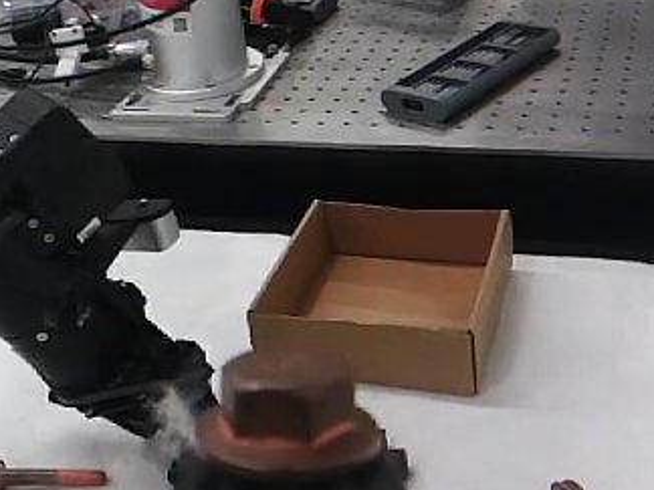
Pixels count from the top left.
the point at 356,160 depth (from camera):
83.7 centimetres
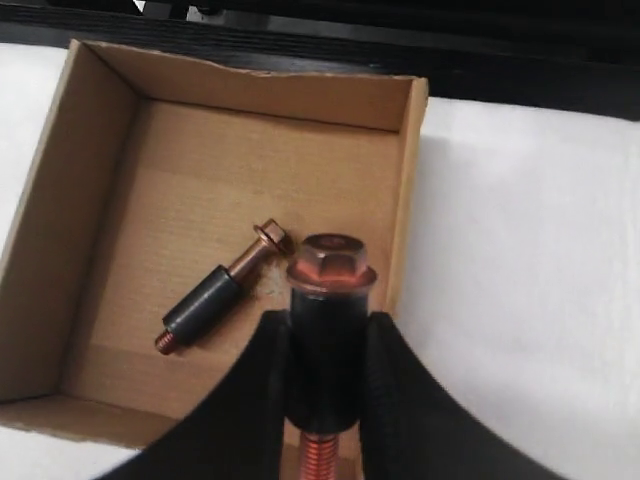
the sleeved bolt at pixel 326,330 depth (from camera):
10.6 centimetres
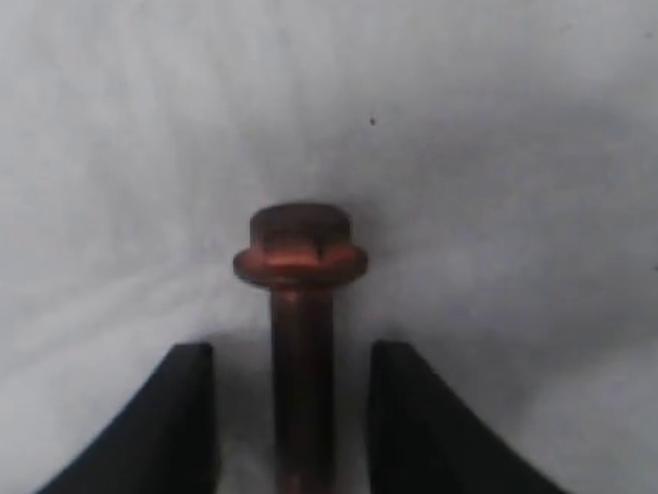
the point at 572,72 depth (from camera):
12.2 centimetres
